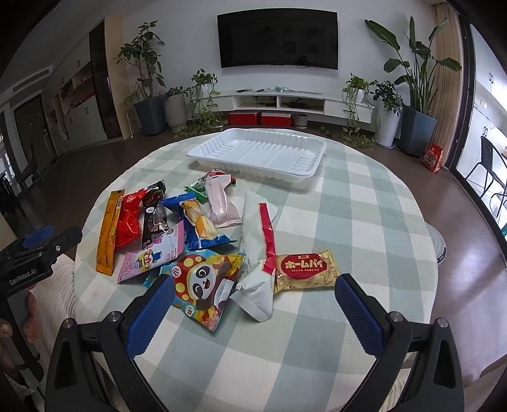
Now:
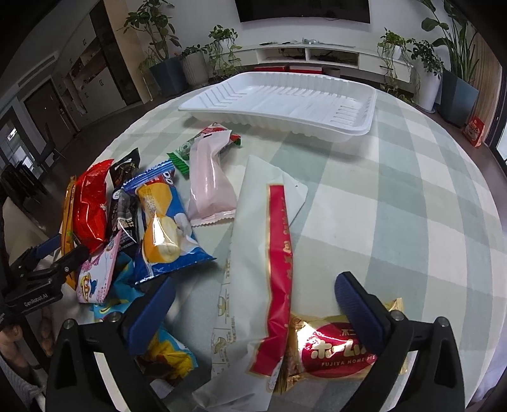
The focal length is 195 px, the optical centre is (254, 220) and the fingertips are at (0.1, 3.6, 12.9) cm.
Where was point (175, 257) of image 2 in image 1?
[213, 237]
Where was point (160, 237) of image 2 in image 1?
[206, 225]
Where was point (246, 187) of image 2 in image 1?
[247, 204]
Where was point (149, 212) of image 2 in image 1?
[195, 214]
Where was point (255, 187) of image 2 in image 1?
[252, 204]
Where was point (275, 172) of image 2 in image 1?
[261, 198]
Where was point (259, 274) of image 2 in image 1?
[259, 237]
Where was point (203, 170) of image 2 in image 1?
[218, 197]
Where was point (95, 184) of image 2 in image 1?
[136, 199]
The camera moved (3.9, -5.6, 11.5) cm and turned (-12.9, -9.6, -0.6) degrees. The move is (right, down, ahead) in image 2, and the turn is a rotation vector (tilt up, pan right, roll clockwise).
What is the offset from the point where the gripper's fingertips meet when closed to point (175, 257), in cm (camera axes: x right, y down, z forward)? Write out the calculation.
Match in image 1: (213, 237)
Lens distortion: too large to triangulate
Depth by eye ≈ 11.7 cm
Right of the camera ≈ -5.2 cm
Down from the camera ≈ 2.4 cm
From the fingertips = (right, down, depth) - fingertips = (-5.2, 2.4, 11.7) - (0.1, 3.6, 12.9) = (-5.3, -1.2, -1.2) cm
Between the fingers? no
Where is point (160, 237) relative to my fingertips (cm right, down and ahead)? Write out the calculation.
Match in image 1: (206, 225)
Lens distortion: too large to triangulate
Depth by eye ≈ 11.7 cm
Right of the camera ≈ -6.2 cm
Down from the camera ≈ 1.1 cm
From the fingertips = (right, down, depth) - fingertips = (-6.2, 1.1, 11.7) - (0.1, 3.6, 12.9) = (-6.3, -2.5, -1.2) cm
Between the fingers? no
